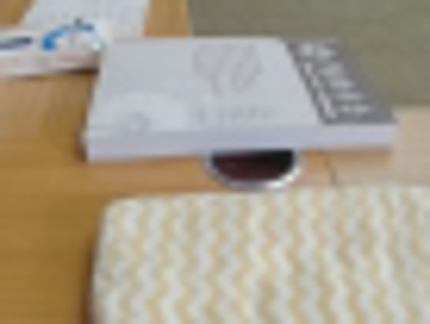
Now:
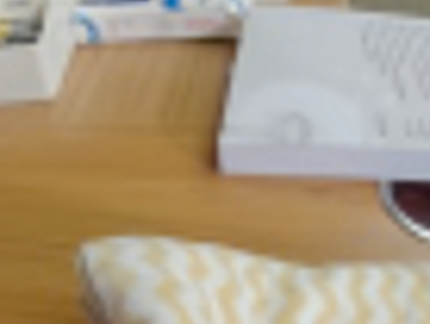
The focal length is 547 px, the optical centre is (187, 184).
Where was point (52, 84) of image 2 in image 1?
out of view
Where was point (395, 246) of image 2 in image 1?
[214, 195]
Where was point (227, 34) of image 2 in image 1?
[90, 65]
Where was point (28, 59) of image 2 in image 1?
out of view
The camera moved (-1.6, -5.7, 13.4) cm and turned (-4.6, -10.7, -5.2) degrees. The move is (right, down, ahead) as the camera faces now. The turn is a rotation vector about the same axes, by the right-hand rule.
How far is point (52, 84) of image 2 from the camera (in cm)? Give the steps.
Match in image 1: out of view, so can't triangulate
Depth ≈ 44.5 cm
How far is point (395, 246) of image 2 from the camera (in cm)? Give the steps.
Match in image 1: (214, 195)
Lens distortion: too large to triangulate
Depth ≈ 30.1 cm
